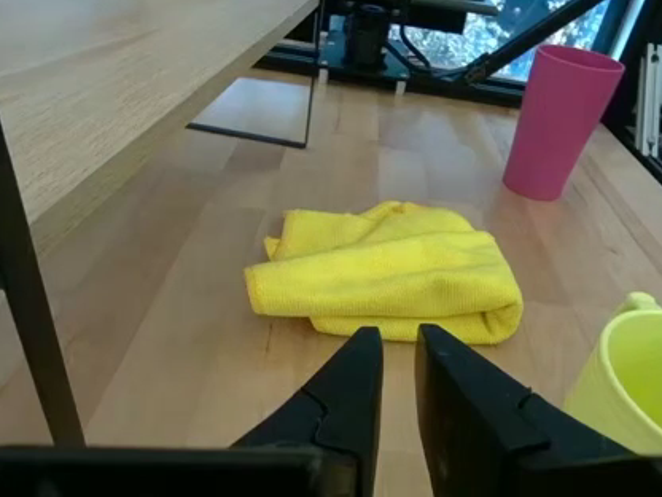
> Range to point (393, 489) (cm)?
The depth of point (393, 489) is 24 cm.
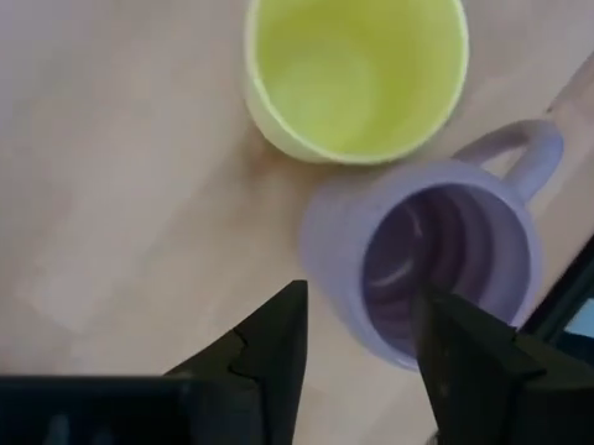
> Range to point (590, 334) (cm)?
The depth of point (590, 334) is 29 cm.
